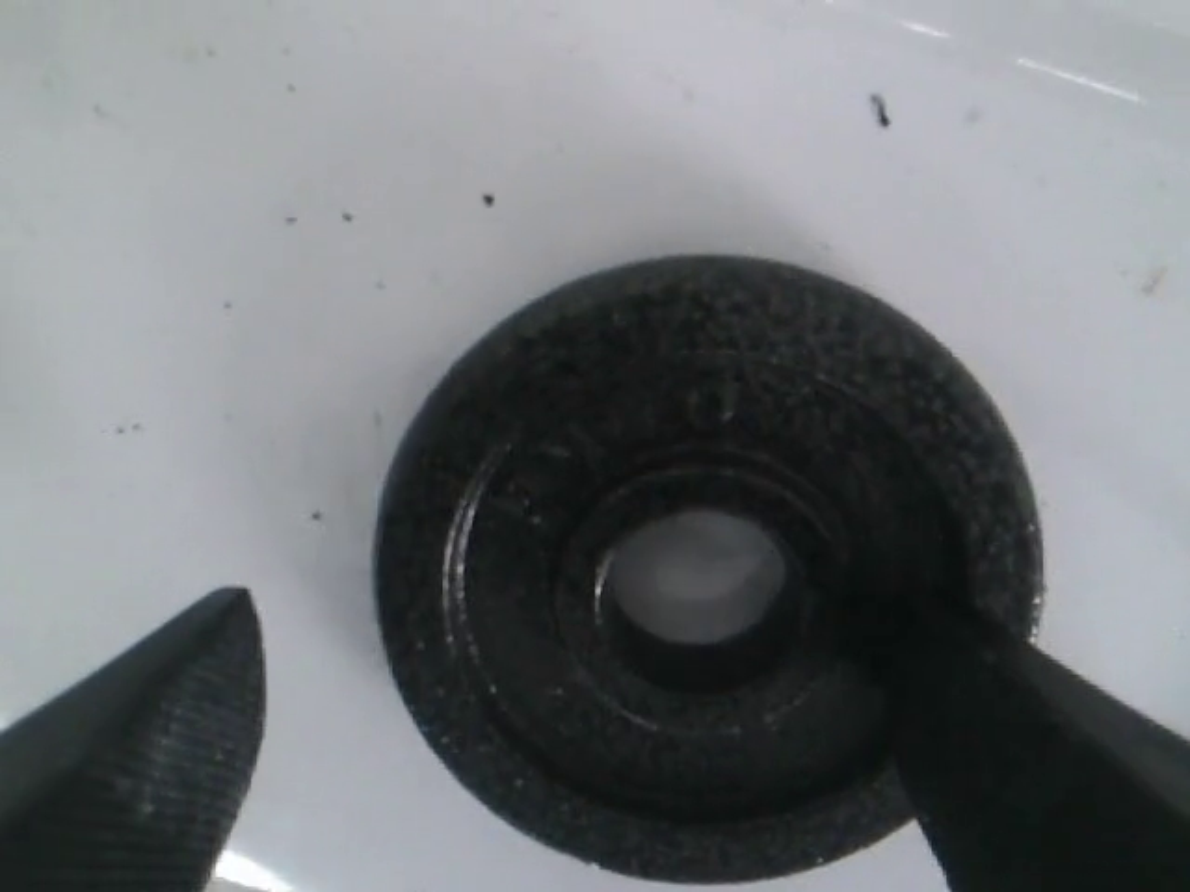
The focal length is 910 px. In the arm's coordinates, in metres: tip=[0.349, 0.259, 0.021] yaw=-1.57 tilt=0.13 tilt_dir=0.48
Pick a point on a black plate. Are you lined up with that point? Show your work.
Black plate: at (504, 560)
Spot straight below the gripper: (589, 634)
Gap right in the picture ~ -0.011 m
Gap up in the picture ~ 0.010 m
Picture right, in the arm's axes = (cos(yaw), sin(yaw)) = (cos(-1.57), sin(-1.57)) = (0.001, -1.000)
Picture up, in the arm's axes = (-sin(yaw), cos(yaw)) = (1.000, 0.001)
Move = gap right * picture right + gap up * picture up = -0.011 * (0.001, -1.000) + 0.010 * (1.000, 0.001) = (0.010, 0.011) m
Target = tip + move = (0.349, 0.259) + (0.010, 0.011) = (0.359, 0.270) m
Distance to move = sqrt(0.010**2 + 0.011**2) = 0.015 m
Lined up (within 0.02 m)? 0.015 < 0.02, so yes
